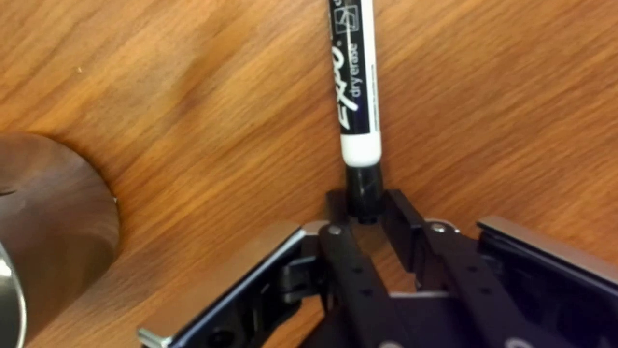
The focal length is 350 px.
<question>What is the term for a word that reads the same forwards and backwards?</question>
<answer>A palindrome</answer>
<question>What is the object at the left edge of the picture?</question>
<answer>A shiny, rounded metal container</answer>
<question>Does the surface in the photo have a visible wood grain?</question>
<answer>Yes, it does.</answer>
<question>How far away from the viewer does point (x=199, y=24) sit (cm)?</question>
<answer>15.9</answer>
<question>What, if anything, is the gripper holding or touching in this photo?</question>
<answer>The gripper's fingers are positioned around the black end of a dry-erase marker.</answer>
<question>Find the distance between point (x=199, y=24) and point (x=527, y=284). (in cm)</question>
<answer>16.2</answer>
<question>So how far away from us is the black-and-white EXPO marker at (x=355, y=87) in this picture (cm)?</question>
<answer>14.8</answer>
<question>Let me know the depth of point (x=51, y=133). (in cm)</question>
<answer>17.8</answer>
